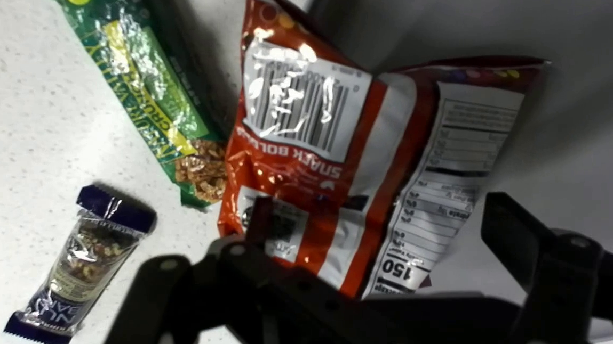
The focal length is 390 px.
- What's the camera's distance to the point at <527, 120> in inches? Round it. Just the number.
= 7
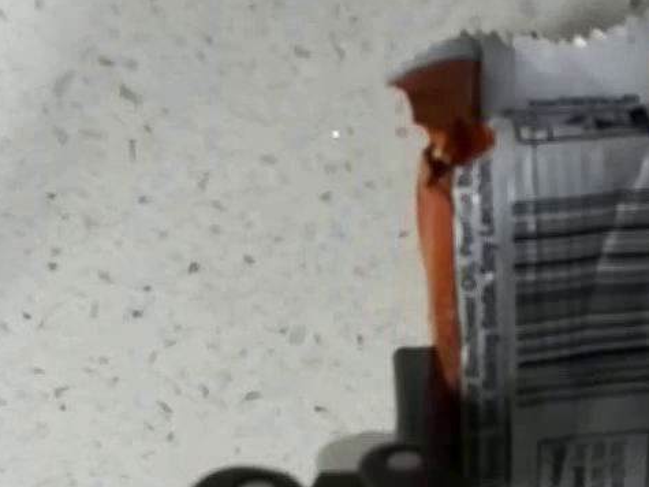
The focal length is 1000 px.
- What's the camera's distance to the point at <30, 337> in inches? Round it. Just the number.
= 8
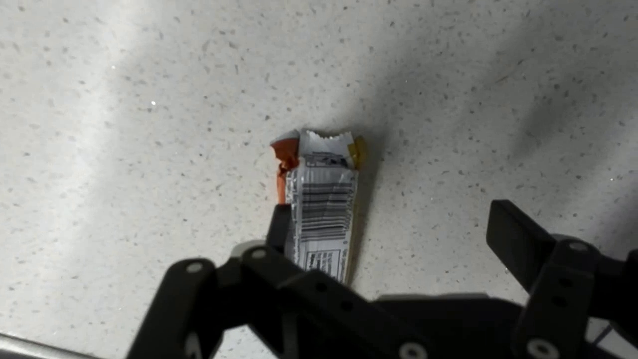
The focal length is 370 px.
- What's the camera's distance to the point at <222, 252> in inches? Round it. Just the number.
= 8
